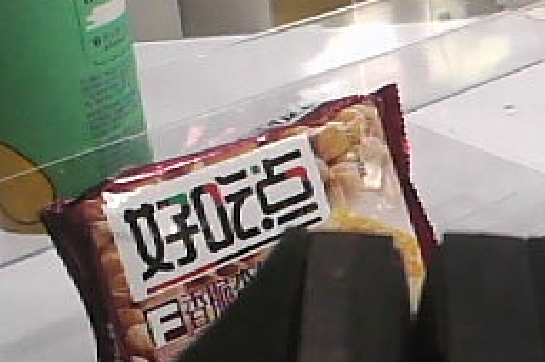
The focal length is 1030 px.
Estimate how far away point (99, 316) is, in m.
0.335
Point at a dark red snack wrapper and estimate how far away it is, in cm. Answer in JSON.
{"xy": [160, 245], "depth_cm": 34.2}
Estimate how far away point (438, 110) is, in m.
0.729
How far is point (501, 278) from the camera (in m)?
0.104
